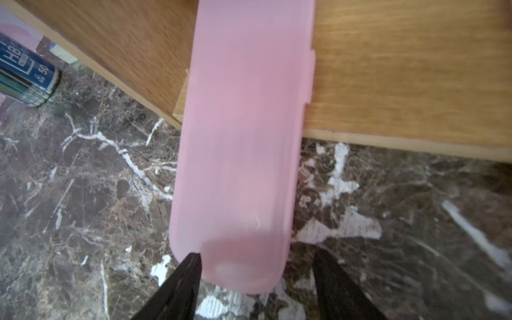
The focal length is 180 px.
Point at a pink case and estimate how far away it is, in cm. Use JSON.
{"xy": [251, 72], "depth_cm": 10.5}
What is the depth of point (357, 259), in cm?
9.8
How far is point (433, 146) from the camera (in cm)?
8.7
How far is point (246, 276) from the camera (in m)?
0.096
